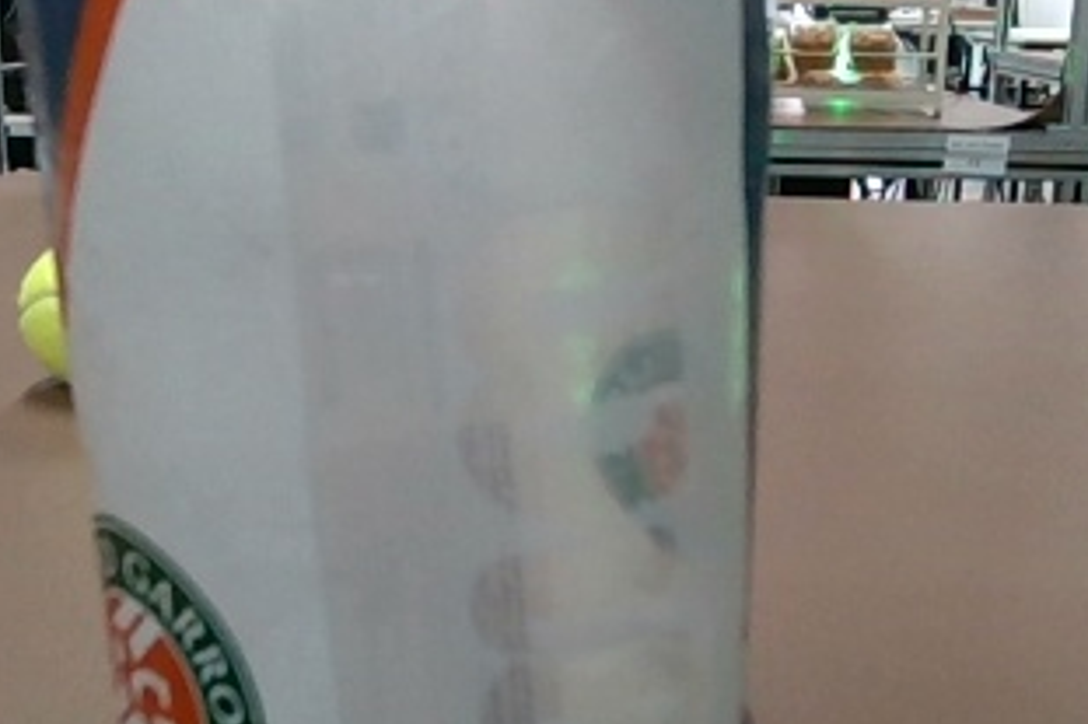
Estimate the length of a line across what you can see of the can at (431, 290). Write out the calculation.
Actual size ~ 5.5 cm
Opposite edges: (64, 290), (753, 290)
Size in pixels = 753 - 64 = 689 px
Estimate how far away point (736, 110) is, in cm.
10.6
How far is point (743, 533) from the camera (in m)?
0.117
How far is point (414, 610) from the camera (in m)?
0.103
